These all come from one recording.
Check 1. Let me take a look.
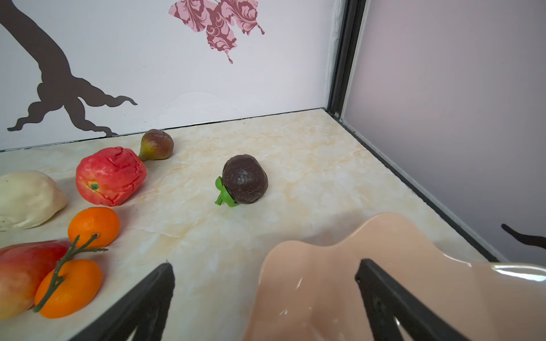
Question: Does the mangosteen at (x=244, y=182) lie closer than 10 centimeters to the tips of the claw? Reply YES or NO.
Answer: NO

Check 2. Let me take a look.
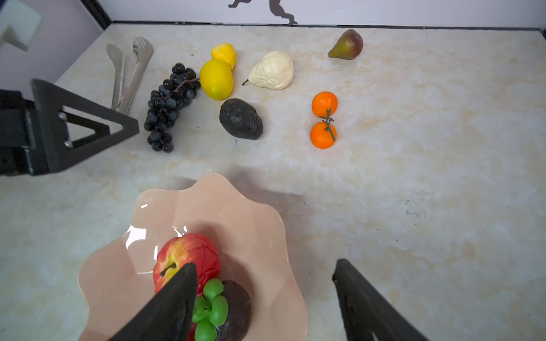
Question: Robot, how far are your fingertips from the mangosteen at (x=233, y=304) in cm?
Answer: about 13.5 centimeters

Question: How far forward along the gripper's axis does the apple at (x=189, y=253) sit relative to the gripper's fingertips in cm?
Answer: about 8.2 centimeters

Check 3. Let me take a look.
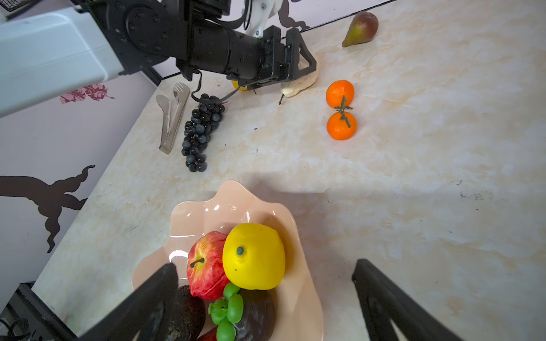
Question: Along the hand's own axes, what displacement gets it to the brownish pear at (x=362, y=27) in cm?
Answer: right 18.5 centimeters / up 13.5 centimeters / forward 35.6 centimeters

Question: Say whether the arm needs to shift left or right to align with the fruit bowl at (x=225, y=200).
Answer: left

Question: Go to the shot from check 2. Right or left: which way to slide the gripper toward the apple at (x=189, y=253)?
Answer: left

